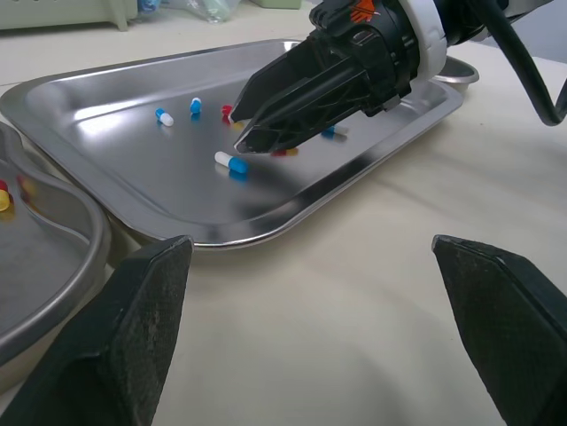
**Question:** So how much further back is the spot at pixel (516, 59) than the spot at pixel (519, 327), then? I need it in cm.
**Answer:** 6.8

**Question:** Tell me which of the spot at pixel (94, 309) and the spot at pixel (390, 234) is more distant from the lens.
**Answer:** spot at pixel (390, 234)

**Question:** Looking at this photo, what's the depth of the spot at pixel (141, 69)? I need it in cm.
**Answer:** 27.0

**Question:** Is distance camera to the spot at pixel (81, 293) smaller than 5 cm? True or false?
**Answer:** False.

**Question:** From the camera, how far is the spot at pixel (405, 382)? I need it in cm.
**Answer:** 11.8

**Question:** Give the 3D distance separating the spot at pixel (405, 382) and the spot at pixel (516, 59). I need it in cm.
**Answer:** 12.8

